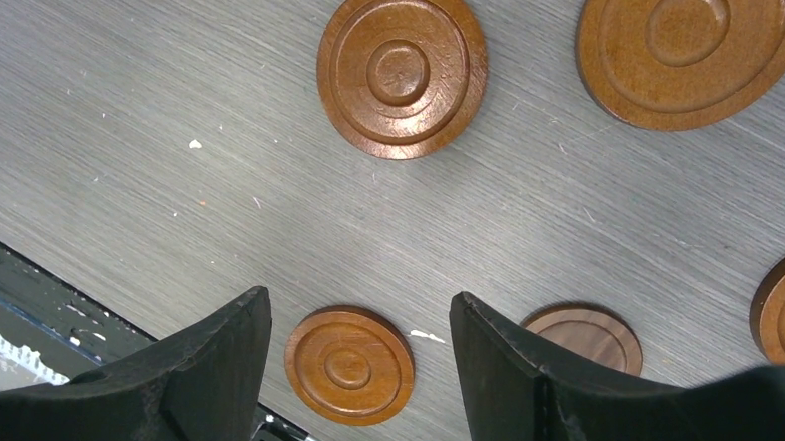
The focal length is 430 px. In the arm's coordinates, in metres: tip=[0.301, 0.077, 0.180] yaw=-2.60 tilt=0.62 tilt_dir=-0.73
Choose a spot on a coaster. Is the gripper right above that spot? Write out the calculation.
Coaster: pixel (401, 55)
Where the gripper would land: (413, 205)
Gap right in the picture ≈ -0.009 m
Gap up in the picture ≈ 0.098 m
Picture right, in the arm's axes = (cos(yaw), sin(yaw)) = (cos(-2.60), sin(-2.60)) = (-0.857, -0.516)
Picture up, in the arm's axes = (-sin(yaw), cos(yaw)) = (0.516, -0.857)
Move = gap right * picture right + gap up * picture up = -0.009 * (-0.857, -0.516) + 0.098 * (0.516, -0.857) = (0.058, -0.079) m
New position = tip + move = (0.301, 0.077) + (0.058, -0.079) = (0.359, -0.002) m
Length of the move = sqrt(0.058^2 + (-0.079)^2) = 0.098 m
Lined up (within 0.02 m)? 0.098 >= 0.02, so no
